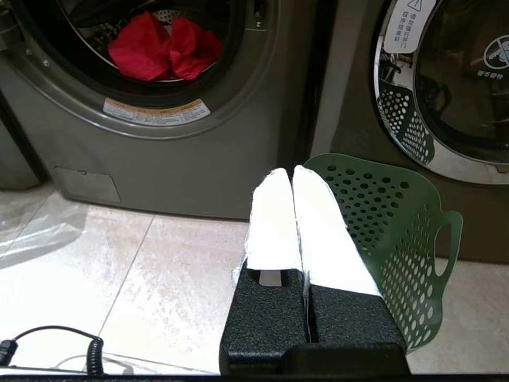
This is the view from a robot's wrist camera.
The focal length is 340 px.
Question: How wide should I open the fingers to get around the red garment at (142, 64)?
A: 28 cm B: 14 cm C: 7 cm
Answer: B

Question: Straight-line distance, the red garment at (142, 64) to the laundry basket at (387, 197)?
A: 18 cm B: 27 cm C: 63 cm D: 42 cm
Answer: C

Question: how far away is the laundry basket at (387, 197) from the camera in this shot
A: 50 cm B: 77 cm
Answer: B

